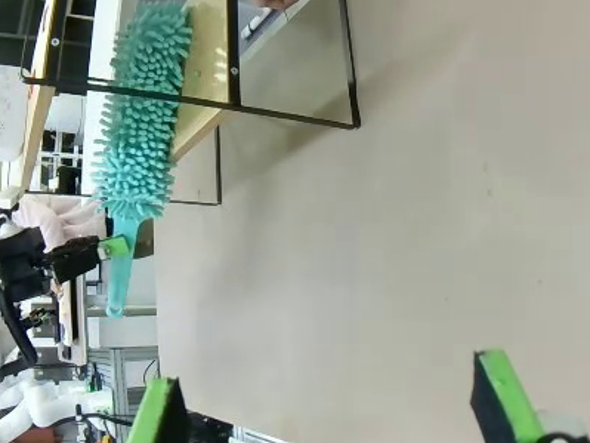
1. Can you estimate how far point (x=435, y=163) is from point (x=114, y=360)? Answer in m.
2.398 metres
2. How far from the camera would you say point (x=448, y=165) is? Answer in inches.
18.8 inches
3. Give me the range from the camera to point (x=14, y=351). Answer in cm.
68.7 centimetres
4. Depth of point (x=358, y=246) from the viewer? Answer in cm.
59.1 centimetres
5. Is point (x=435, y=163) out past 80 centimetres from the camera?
nope
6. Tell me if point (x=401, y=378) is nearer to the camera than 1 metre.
yep
